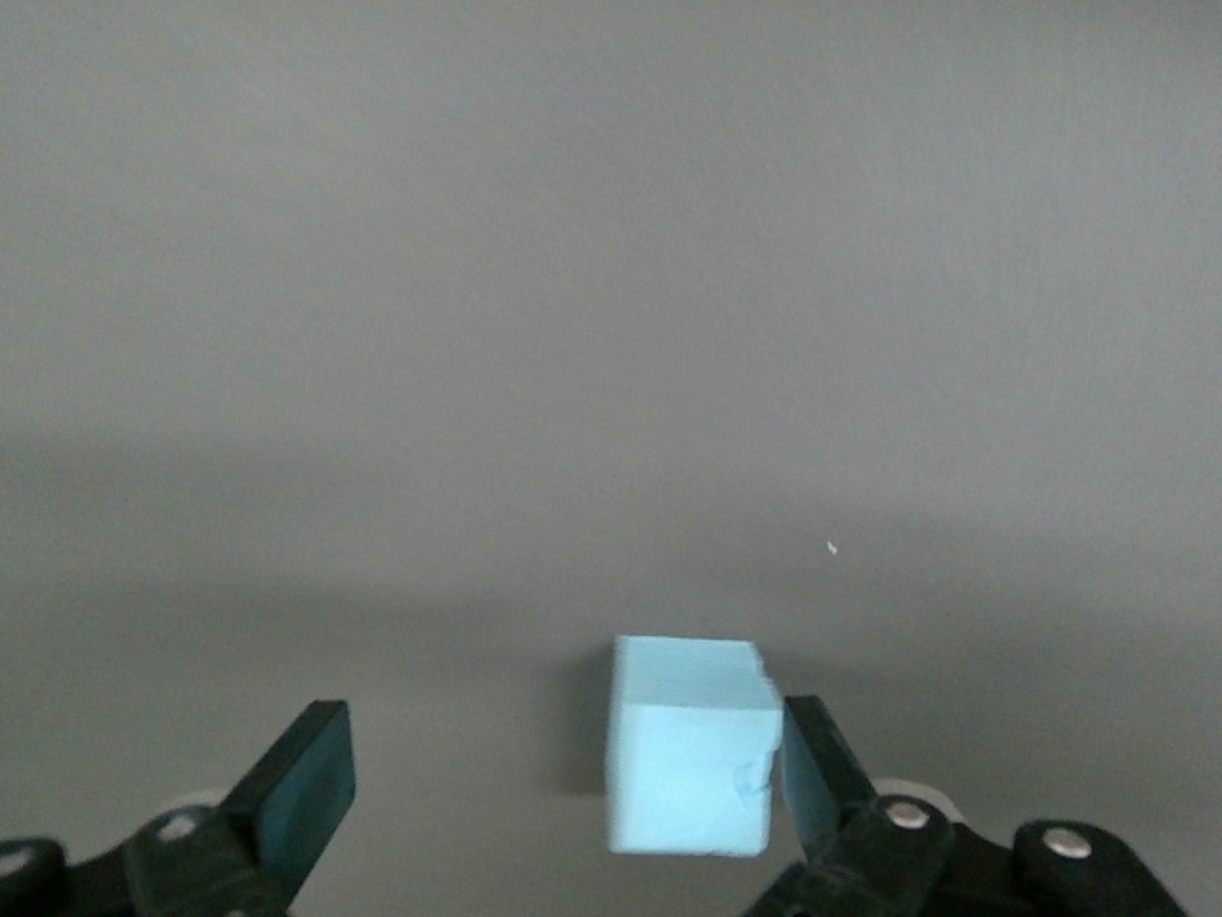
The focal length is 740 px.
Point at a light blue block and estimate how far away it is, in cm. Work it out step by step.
Location: (692, 746)
Edge pixels: (690, 855), (698, 639)
Size in pixels = √((698 − 690)² + (855 − 639)²) = 216 px
Real size ≈ 8.6 cm
Distance from the camera = focal length × real size ÷ size in pixels = 740 × 8.6 ÷ 216 = 29.5 cm
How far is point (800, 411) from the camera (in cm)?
31.6
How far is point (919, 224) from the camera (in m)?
0.30
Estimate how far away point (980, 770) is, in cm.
35.5
